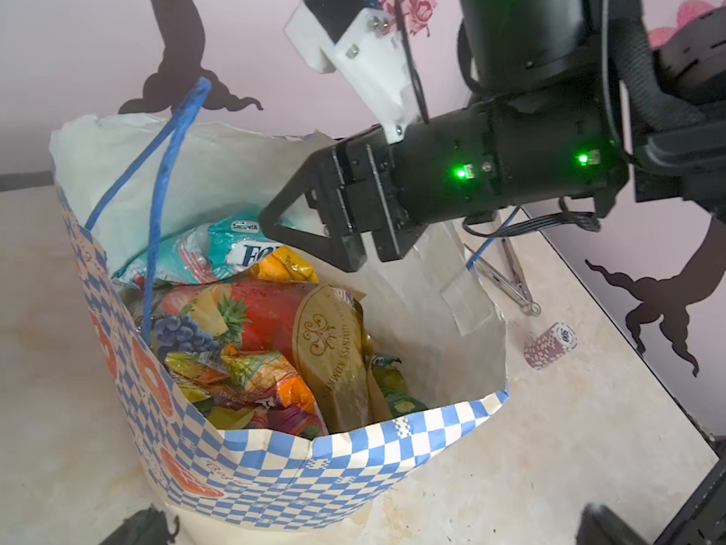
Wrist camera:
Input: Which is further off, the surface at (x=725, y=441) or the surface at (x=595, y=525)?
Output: the surface at (x=725, y=441)
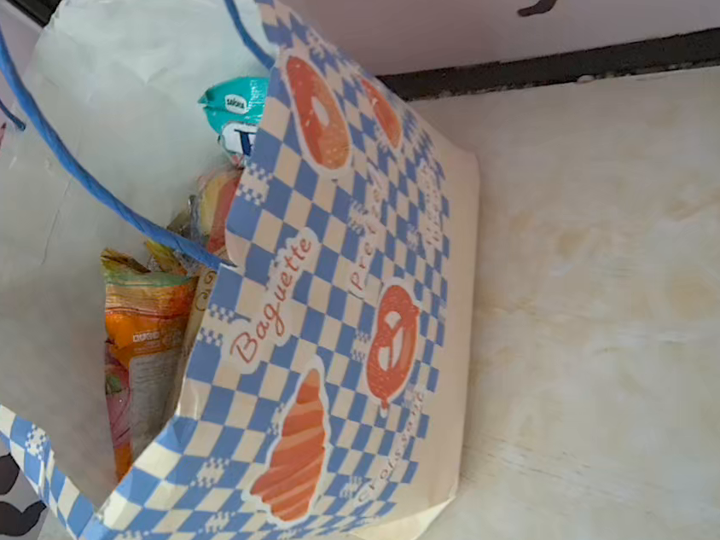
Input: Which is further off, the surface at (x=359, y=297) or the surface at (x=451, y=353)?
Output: the surface at (x=451, y=353)
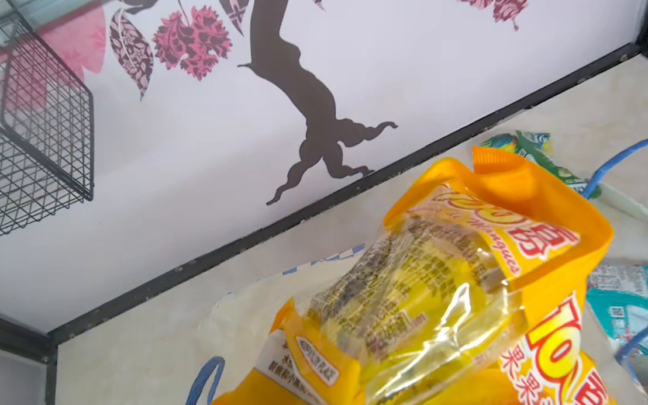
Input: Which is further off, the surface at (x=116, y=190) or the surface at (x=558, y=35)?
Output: the surface at (x=558, y=35)
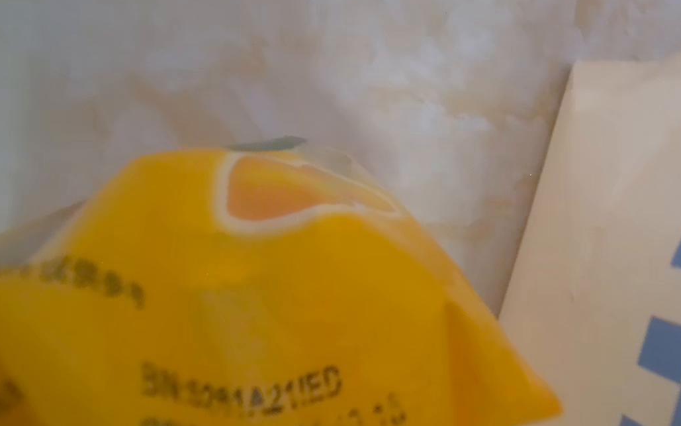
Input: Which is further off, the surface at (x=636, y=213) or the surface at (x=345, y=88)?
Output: the surface at (x=345, y=88)
